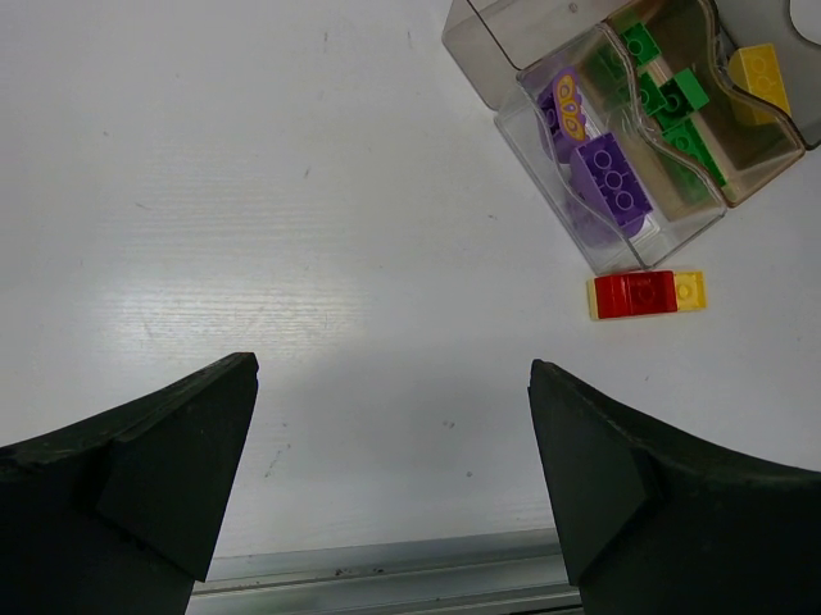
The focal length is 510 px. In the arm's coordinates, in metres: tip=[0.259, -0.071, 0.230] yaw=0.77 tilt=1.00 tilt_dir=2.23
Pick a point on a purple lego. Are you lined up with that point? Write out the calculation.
Purple lego: at (603, 176)
Spot straight below the gripper: (352, 368)
Error right in the picture ≈ 0.168 m
Error up in the picture ≈ 0.135 m
Picture right, in the arm's axes = (cos(yaw), sin(yaw)) = (cos(0.77), sin(0.77)) = (0.718, 0.696)
Picture up, in the arm's axes = (-sin(yaw), cos(yaw)) = (-0.696, 0.718)
Move = error right × picture right + error up × picture up = 0.168 × (0.718, 0.696) + 0.135 × (-0.696, 0.718) = (0.027, 0.214) m
Goal = tip + move = (0.259, -0.071) + (0.027, 0.214) = (0.286, 0.143) m
Distance to move = √(0.027² + 0.214²) = 0.216 m
Lined up (within 0.02 m)? 0.216 ≥ 0.02, so no
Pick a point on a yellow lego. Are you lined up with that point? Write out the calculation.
Yellow lego: at (690, 294)
Spot straight below the gripper: (352, 368)
Error right in the picture ≈ 0.267 m
Error up in the picture ≈ 0.061 m
Picture right, in the arm's axes = (cos(yaw), sin(yaw)) = (cos(0.77), sin(0.77)) = (0.718, 0.696)
Picture up, in the arm's axes = (-sin(yaw), cos(yaw)) = (-0.696, 0.718)
Move = error right × picture right + error up × picture up = 0.267 × (0.718, 0.696) + 0.061 × (-0.696, 0.718) = (0.149, 0.230) m
Goal = tip + move = (0.259, -0.071) + (0.149, 0.230) = (0.408, 0.159) m
Distance to move = √(0.149² + 0.230²) = 0.274 m
Lined up (within 0.02 m)? 0.274 ≥ 0.02, so no
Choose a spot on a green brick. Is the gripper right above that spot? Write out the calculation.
Green brick: at (643, 48)
Spot straight below the gripper: (352, 368)
Error right in the picture ≈ 0.220 m
Error up in the picture ≈ 0.252 m
Picture right, in the arm's axes = (cos(yaw), sin(yaw)) = (cos(0.77), sin(0.77)) = (0.718, 0.696)
Picture up, in the arm's axes = (-sin(yaw), cos(yaw)) = (-0.696, 0.718)
Move = error right × picture right + error up × picture up = 0.220 × (0.718, 0.696) + 0.252 × (-0.696, 0.718) = (-0.017, 0.334) m
Goal = tip + move = (0.259, -0.071) + (-0.017, 0.334) = (0.242, 0.263) m
Distance to move = √((-0.017)² + 0.334²) = 0.334 m
Lined up (within 0.02 m)? 0.334 ≥ 0.02, so no
